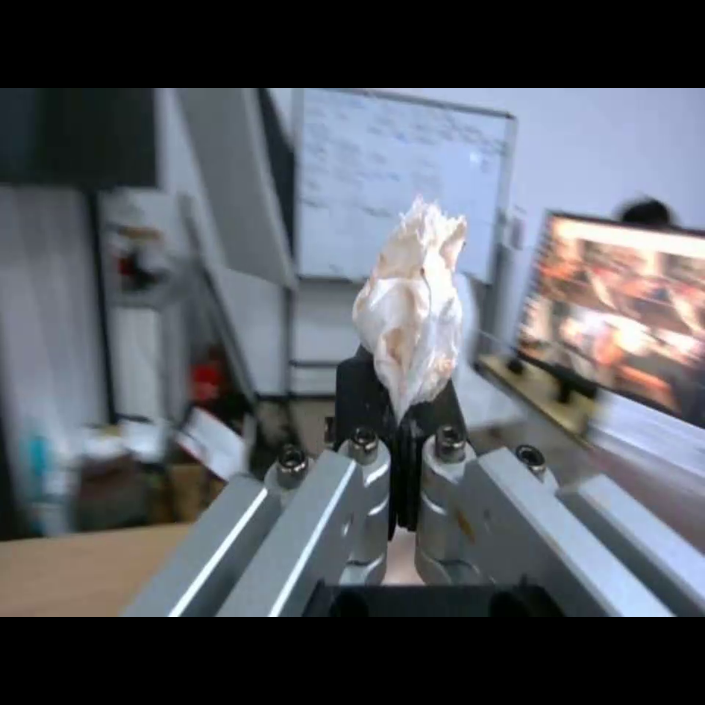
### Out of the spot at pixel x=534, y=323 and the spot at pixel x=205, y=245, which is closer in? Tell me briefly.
The spot at pixel x=534, y=323 is closer to the camera.

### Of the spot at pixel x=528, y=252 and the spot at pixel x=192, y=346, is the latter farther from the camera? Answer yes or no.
no

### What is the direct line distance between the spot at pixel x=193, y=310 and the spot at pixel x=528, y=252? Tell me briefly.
That's roughly 2.57 m.

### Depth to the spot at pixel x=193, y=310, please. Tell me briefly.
Roughly 2.29 m from the viewpoint.

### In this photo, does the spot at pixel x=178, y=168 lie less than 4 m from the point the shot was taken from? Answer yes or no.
yes

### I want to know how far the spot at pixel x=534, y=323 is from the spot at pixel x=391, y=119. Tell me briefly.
The distance is about 1.71 m.

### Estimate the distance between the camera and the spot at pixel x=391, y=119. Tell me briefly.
The depth is 2.39 m.

